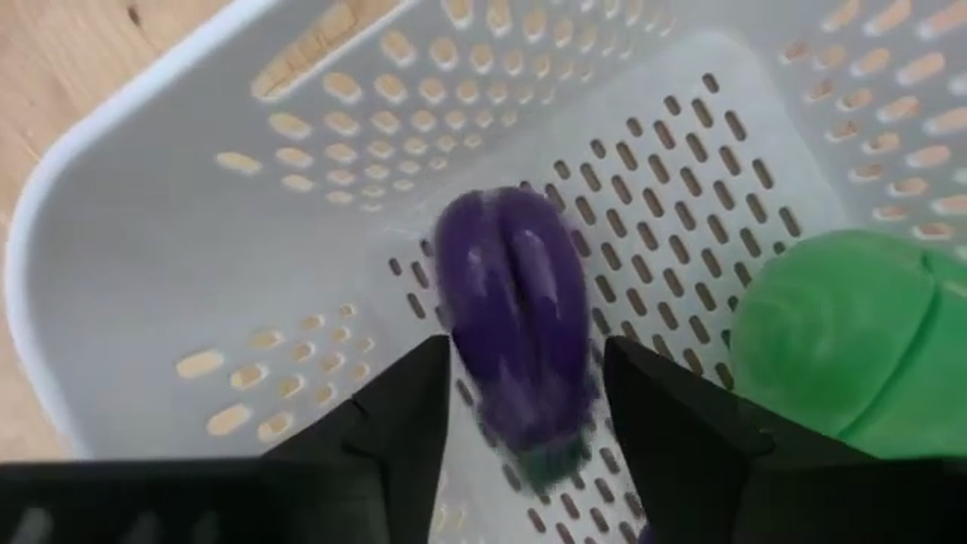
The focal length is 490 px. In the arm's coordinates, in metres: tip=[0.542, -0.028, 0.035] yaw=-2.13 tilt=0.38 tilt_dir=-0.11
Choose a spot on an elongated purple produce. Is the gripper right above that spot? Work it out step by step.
Elongated purple produce: at (514, 319)
Going straight down, the gripper lands at: (532, 362)
Offset right in the picture ≈ -0.003 m
Offset up in the picture ≈ 0.010 m
Picture right, in the arm's axes = (cos(yaw), sin(yaw)) = (cos(-2.13), sin(-2.13)) = (-0.531, -0.848)
Picture up, in the arm's axes = (-sin(yaw), cos(yaw)) = (0.848, -0.531)
Move = offset right × picture right + offset up × picture up = -0.003 × (-0.531, -0.848) + 0.010 × (0.848, -0.531) = (0.010, -0.003) m
Goal = tip + move = (0.542, -0.028) + (0.010, -0.003) = (0.552, -0.031) m
Length of the move = √(0.010² + (-0.003)²) = 0.010 m
Lined up (within 0.02 m)? 0.010 < 0.02, so yes
